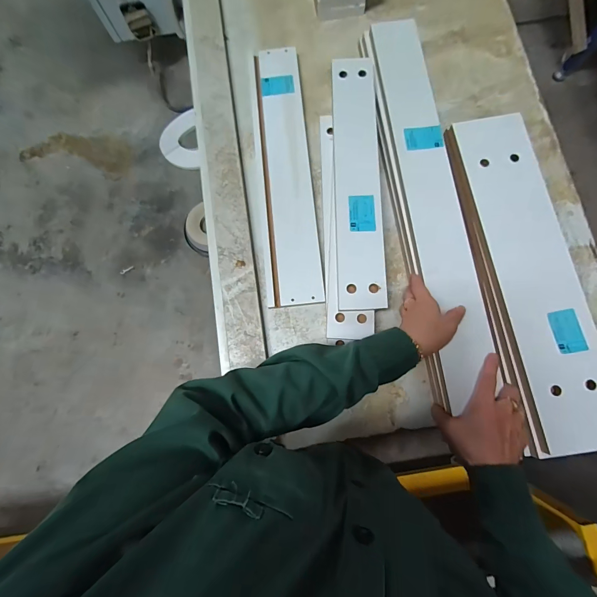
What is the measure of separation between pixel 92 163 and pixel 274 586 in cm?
206.1

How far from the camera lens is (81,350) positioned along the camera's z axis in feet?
4.749

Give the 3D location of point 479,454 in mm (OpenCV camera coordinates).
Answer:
(213, 184, 359)

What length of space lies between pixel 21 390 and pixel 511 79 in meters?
2.090

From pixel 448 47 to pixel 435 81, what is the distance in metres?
0.087

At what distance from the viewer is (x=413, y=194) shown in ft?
1.680

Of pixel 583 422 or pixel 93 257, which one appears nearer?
pixel 583 422

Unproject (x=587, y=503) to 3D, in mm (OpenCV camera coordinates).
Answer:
(1202, 852, 1270)

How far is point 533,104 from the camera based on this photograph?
0.553m

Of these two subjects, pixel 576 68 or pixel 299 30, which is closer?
pixel 299 30

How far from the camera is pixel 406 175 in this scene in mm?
501

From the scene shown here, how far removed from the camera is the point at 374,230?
0.470 meters

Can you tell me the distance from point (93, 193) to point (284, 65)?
4.961ft

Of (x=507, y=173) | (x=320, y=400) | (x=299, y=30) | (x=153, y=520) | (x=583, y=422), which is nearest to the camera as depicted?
(x=153, y=520)

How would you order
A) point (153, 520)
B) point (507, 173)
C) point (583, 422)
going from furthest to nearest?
1. point (507, 173)
2. point (583, 422)
3. point (153, 520)

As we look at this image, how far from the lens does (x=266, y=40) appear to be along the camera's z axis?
1.994ft

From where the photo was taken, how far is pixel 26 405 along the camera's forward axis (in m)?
1.452

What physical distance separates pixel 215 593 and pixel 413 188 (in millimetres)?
541

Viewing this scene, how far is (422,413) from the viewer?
0.470m

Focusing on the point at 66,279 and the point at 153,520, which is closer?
the point at 153,520

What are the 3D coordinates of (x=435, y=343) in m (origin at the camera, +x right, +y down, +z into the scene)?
(0.162, 0.053, 0.361)

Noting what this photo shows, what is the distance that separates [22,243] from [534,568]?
7.018ft

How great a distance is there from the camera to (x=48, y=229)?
5.187 feet
